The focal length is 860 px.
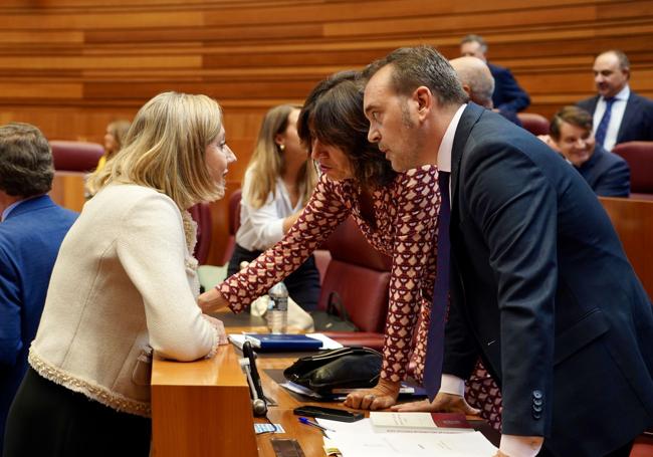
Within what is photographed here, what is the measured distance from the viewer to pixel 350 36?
7539 millimetres

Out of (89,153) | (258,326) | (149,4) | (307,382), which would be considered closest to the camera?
(307,382)

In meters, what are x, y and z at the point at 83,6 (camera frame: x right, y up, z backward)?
(-2.50, 2.29, -8.81)

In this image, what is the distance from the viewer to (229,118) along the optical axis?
323 inches

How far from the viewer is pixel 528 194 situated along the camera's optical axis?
1.22m

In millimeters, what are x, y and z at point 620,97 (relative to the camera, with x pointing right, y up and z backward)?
(1936, 861, -5637)

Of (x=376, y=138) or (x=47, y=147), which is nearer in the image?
(x=376, y=138)

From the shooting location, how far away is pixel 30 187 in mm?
2361

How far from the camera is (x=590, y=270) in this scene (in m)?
1.30

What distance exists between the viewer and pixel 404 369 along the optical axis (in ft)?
5.92

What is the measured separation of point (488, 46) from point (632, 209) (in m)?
3.89

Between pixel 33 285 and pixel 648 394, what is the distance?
5.11 ft

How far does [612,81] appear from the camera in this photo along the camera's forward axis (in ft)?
18.4

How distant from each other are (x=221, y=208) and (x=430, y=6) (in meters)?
2.93

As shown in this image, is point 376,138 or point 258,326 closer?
point 376,138

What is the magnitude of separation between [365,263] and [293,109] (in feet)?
3.33

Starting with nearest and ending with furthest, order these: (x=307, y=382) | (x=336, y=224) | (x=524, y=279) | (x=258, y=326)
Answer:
(x=524, y=279), (x=307, y=382), (x=336, y=224), (x=258, y=326)

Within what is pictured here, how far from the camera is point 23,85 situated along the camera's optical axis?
9156 mm

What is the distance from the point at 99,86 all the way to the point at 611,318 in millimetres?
8211

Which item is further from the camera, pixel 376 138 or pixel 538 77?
pixel 538 77

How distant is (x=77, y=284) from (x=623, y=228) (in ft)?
7.67

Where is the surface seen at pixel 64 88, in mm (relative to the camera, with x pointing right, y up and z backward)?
(-2756, 1471, -9008)

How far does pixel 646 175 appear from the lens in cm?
488
